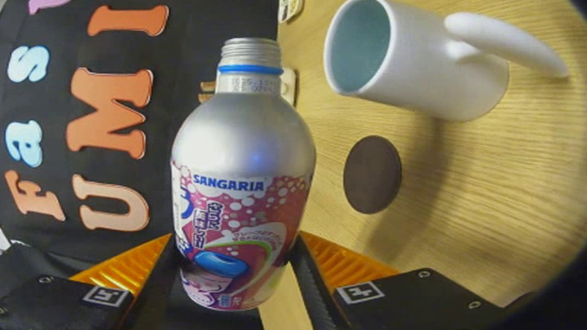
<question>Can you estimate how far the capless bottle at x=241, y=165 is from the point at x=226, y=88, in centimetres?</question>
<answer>roughly 3.8 cm</answer>
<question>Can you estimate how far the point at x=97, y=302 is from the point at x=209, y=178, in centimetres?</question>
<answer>roughly 6.6 cm</answer>
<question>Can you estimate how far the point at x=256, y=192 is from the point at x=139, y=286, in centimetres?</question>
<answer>roughly 6.2 cm</answer>
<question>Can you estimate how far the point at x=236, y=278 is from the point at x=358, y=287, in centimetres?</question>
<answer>roughly 6.0 cm</answer>
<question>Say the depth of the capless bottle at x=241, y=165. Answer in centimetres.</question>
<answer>Depth: 9.3 cm.</answer>
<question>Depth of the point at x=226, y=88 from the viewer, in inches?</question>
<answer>It's roughly 4.1 in from the lens.</answer>
